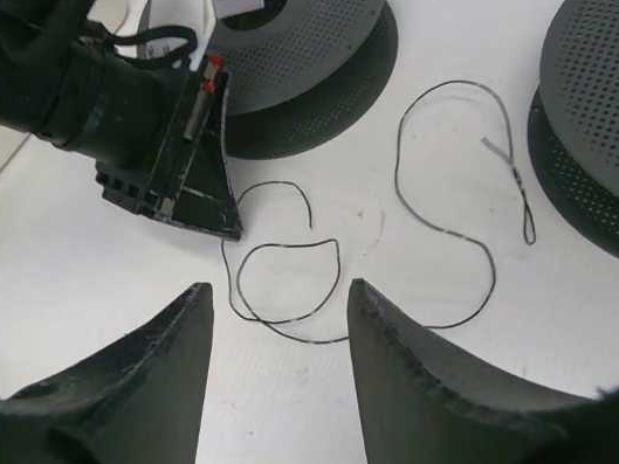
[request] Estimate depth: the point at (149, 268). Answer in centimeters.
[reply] Close to 38.9 centimeters.
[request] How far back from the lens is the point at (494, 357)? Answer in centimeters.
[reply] Somewhere near 30.3 centimeters.
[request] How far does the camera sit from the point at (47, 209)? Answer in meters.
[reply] The point at (47, 209) sits about 0.440 meters away.
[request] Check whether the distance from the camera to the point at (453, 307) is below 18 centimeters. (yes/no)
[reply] no
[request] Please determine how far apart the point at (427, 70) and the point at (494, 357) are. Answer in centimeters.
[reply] Around 21.7 centimeters, point to point.
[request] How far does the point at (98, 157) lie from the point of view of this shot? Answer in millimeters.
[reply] Approximately 272 millimeters.
